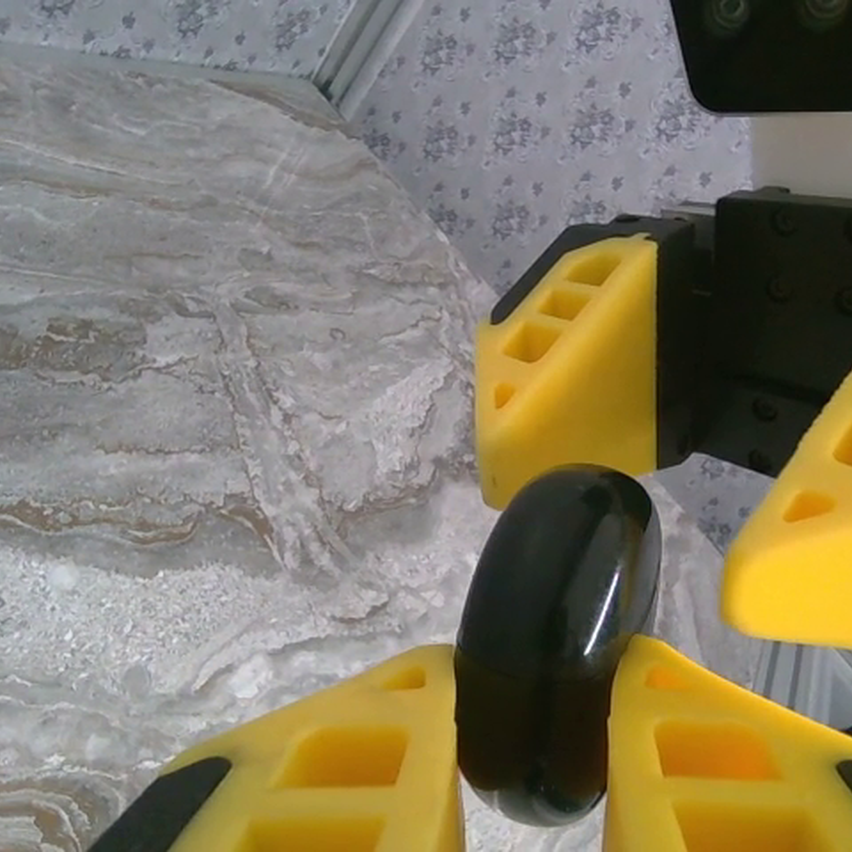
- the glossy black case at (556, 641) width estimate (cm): 2
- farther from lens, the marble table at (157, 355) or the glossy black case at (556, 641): marble table
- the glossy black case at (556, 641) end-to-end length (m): 0.04
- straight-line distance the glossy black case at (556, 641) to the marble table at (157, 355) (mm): 388
